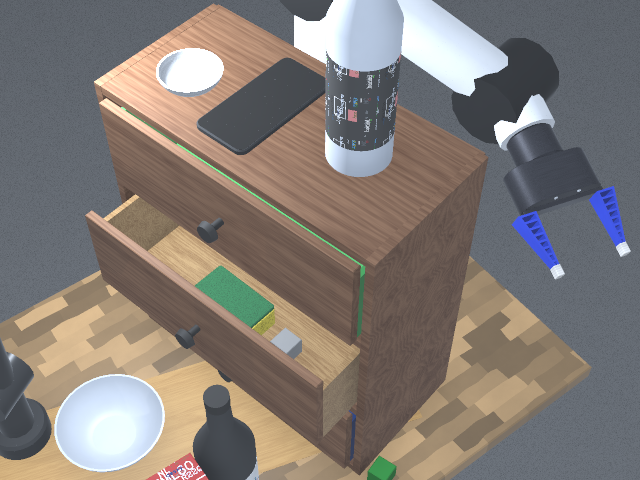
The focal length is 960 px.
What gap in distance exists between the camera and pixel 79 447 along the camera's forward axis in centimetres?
135.2

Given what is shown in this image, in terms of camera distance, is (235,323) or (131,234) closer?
(235,323)

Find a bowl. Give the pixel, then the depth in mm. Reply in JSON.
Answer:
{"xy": [189, 72], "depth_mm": 1159}

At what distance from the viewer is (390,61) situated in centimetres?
94.0

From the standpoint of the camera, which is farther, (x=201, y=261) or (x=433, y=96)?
(x=433, y=96)

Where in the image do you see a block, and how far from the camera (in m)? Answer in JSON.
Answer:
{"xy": [288, 343], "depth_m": 1.242}

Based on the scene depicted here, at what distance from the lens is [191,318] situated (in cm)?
120.7

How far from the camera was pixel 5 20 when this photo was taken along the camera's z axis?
2981mm

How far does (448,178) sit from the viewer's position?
1052 millimetres

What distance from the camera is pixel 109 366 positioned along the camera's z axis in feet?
4.762

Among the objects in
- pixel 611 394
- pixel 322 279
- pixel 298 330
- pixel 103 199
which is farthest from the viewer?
pixel 103 199

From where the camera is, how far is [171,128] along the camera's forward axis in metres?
1.102

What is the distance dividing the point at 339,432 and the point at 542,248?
1.174ft

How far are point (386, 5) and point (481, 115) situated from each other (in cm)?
39.0

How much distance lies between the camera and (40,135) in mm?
2653

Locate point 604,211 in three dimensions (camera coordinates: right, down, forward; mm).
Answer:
(363, -36, 1219)

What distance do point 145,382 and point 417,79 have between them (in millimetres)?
1667

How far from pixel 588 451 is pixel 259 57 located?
1268mm

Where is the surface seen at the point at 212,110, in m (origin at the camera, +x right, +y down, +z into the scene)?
(-0.125, -0.150, 1.109)
